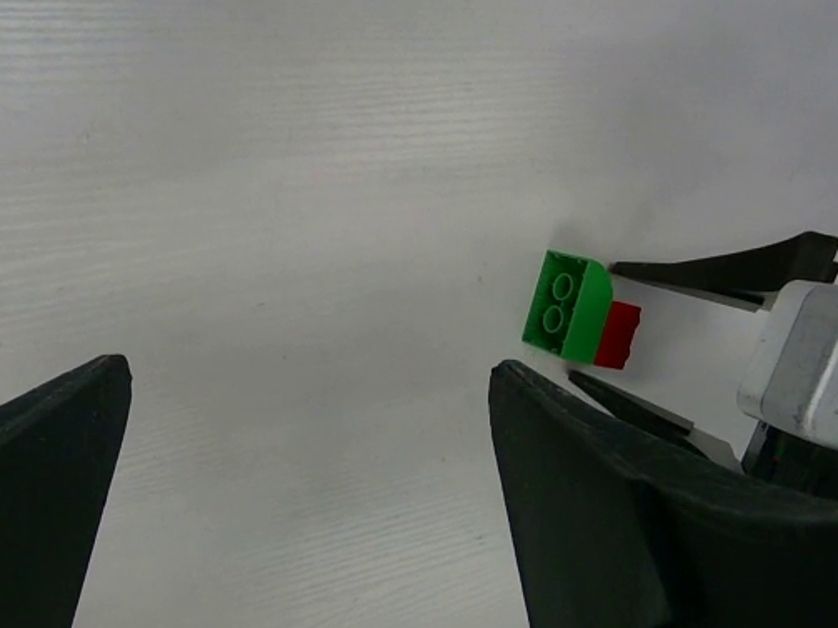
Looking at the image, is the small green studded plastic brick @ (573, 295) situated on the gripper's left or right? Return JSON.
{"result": "right"}

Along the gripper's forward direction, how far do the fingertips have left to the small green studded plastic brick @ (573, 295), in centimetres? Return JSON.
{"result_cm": 11.0}

